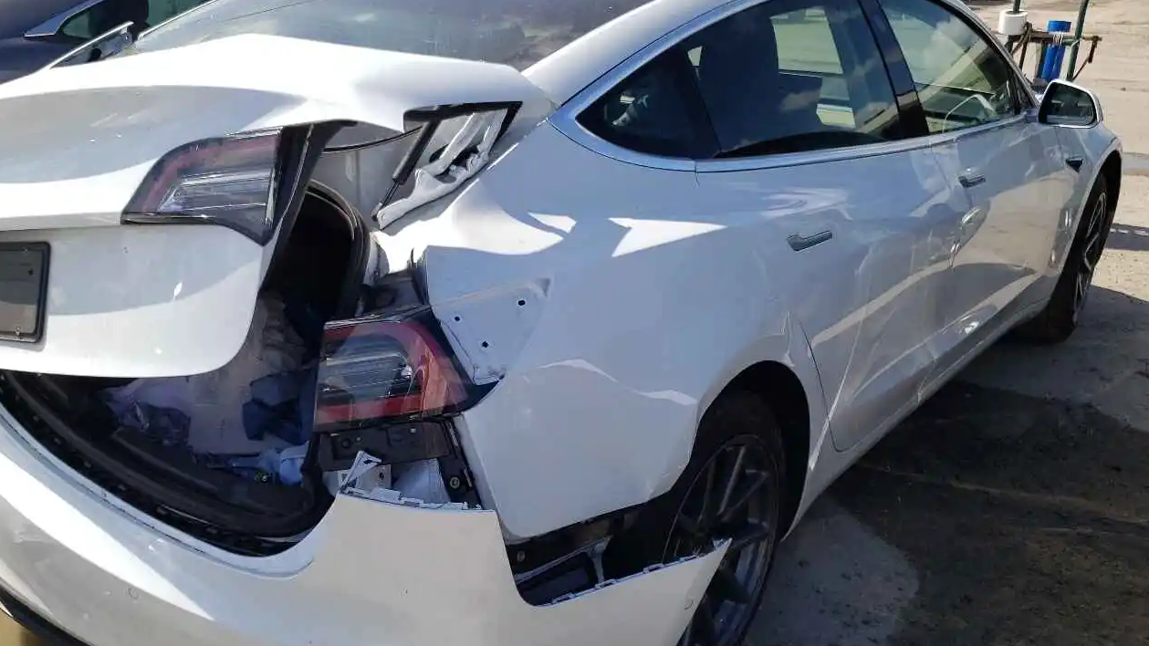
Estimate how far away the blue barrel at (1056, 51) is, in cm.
703.1
